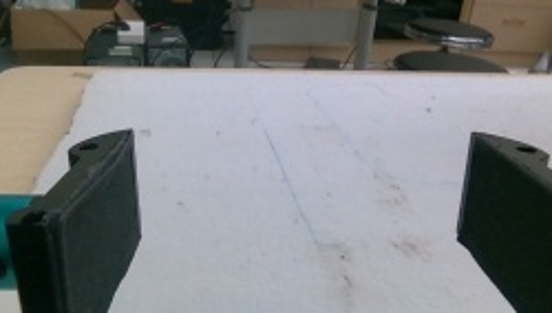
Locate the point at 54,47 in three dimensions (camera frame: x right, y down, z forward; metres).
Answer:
(-1.102, -0.542, 2.303)

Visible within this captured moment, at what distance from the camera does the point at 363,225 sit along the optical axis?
0.244 meters

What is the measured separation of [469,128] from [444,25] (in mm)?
1643

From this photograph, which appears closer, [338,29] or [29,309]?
[29,309]

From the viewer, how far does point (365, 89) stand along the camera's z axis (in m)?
0.439

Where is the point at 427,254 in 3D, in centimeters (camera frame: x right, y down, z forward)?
(7.0, 4.6, 22.9)

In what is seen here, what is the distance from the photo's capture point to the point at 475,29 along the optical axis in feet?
6.079

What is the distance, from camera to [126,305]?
184 mm

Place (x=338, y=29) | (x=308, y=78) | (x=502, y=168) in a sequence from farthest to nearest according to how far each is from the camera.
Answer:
(x=338, y=29)
(x=308, y=78)
(x=502, y=168)

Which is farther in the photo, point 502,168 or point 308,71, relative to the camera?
point 308,71

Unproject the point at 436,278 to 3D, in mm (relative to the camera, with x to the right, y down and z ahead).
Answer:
(69, 53, 214)

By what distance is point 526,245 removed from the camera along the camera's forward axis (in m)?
0.086

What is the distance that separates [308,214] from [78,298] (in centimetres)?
18.3

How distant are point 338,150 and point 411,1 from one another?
2.787 m

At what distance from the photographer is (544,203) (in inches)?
3.22

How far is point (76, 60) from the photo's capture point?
2.357 metres

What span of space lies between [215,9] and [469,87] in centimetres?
246.0

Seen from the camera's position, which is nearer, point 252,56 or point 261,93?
point 261,93

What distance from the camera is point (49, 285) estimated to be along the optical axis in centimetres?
6.8

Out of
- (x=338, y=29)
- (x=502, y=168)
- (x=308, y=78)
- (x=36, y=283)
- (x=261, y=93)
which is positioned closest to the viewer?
(x=36, y=283)

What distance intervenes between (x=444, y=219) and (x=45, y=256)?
22.7 cm

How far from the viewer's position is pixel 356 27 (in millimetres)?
2120

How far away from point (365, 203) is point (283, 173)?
0.052 m
